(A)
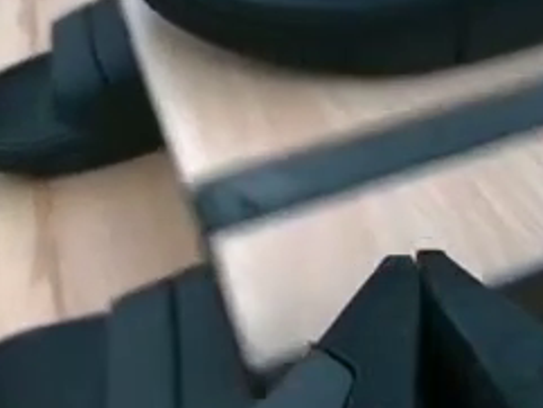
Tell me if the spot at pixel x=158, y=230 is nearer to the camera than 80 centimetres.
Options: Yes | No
Yes
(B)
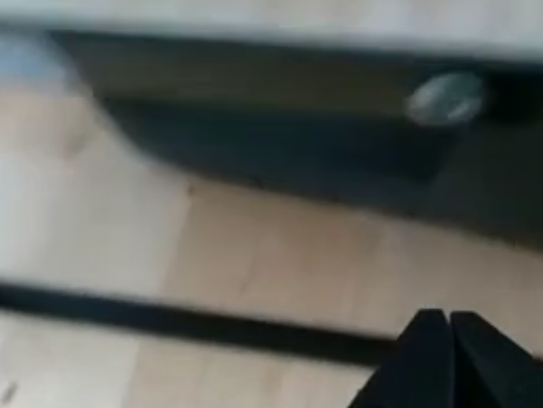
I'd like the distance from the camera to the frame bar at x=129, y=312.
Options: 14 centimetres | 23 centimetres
23 centimetres
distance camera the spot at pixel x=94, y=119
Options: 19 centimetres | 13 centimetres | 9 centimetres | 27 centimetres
27 centimetres
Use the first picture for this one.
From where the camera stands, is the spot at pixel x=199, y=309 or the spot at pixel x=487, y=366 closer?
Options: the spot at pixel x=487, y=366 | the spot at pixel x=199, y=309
the spot at pixel x=487, y=366
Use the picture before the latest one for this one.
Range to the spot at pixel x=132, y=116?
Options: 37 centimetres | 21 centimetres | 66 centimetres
37 centimetres
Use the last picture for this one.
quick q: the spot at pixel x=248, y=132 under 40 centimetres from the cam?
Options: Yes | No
Yes
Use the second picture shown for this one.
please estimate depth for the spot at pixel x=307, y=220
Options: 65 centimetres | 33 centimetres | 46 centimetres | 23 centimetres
23 centimetres
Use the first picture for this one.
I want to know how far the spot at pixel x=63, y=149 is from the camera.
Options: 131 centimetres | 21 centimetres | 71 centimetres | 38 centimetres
38 centimetres
